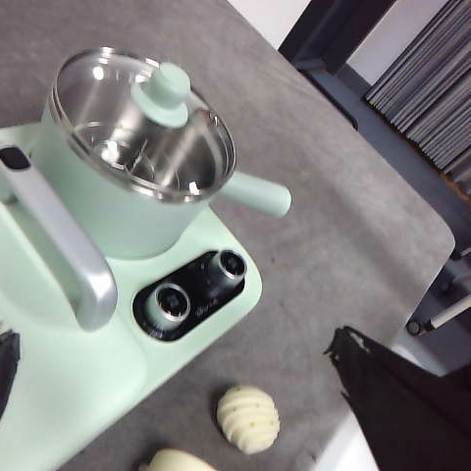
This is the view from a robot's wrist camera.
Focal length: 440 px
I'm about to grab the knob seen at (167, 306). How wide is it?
~0.036 m
